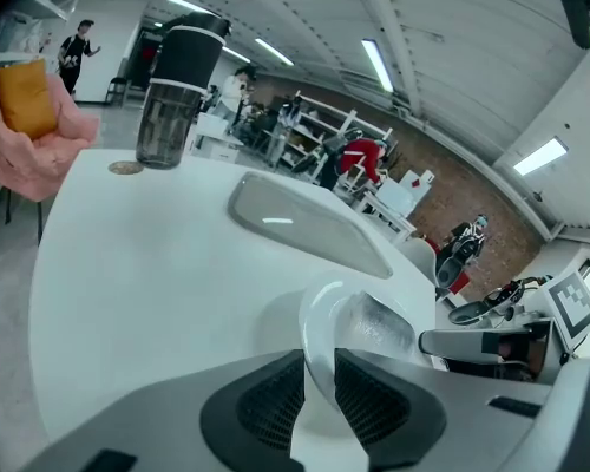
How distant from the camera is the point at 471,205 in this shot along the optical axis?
261.7 cm

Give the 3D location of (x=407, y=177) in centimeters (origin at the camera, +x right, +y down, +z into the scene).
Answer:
(211.1, -118.5, 297.9)

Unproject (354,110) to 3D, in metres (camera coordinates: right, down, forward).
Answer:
(1.365, -3.167, 3.872)

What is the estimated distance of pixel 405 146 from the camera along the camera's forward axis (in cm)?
333.5

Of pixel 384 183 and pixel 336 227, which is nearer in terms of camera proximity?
pixel 336 227

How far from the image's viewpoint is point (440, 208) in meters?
3.018

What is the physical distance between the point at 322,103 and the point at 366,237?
521.0cm

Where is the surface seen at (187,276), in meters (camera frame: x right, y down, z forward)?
(-0.101, 0.035, 0.153)

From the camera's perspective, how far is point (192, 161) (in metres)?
0.359

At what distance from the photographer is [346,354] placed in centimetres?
8.4

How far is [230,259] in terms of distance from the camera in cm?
19.7

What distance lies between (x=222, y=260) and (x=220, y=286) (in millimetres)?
36

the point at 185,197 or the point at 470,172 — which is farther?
the point at 470,172

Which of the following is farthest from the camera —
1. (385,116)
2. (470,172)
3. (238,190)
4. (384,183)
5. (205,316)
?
(385,116)

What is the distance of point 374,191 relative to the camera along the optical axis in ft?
6.213

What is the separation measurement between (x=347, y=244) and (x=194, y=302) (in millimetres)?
318

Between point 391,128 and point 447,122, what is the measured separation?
1.173 m

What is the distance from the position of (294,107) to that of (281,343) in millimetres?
4458

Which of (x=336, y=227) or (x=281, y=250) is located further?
(x=336, y=227)

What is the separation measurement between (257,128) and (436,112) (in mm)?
3929

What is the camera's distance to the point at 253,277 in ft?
0.624

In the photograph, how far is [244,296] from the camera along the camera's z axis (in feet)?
0.546

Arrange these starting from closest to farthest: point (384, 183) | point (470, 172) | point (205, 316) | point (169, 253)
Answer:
point (205, 316)
point (169, 253)
point (384, 183)
point (470, 172)
